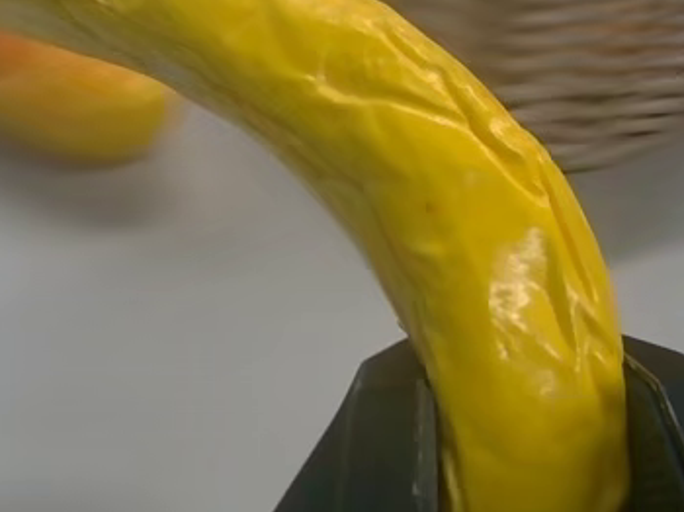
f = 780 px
- nearer the camera, the point at (550, 90) or the banana located at (389, 165): the banana located at (389, 165)
- distance camera to the wicker basket located at (622, 10): 20 centimeters
- 3D dist the wicker basket located at (622, 10) to the banana located at (389, 165): 15 centimeters
- nearer the camera, the point at (292, 147) or the point at (10, 94): the point at (292, 147)
